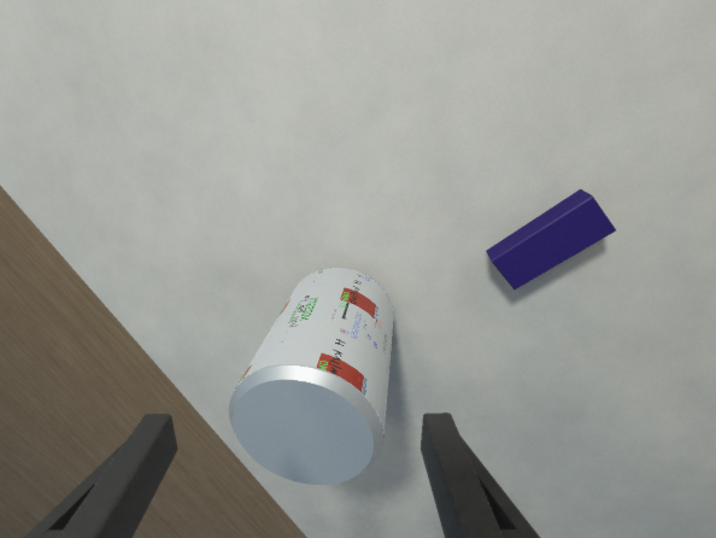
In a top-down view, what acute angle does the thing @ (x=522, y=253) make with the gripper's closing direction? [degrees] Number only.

42

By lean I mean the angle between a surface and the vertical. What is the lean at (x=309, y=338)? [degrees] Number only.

0

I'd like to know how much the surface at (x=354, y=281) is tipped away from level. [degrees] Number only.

90

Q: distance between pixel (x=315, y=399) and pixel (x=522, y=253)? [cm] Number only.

14

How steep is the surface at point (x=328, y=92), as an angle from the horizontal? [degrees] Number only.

0

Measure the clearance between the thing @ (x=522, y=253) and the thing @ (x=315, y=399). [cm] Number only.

7

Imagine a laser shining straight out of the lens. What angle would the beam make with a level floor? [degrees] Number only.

64

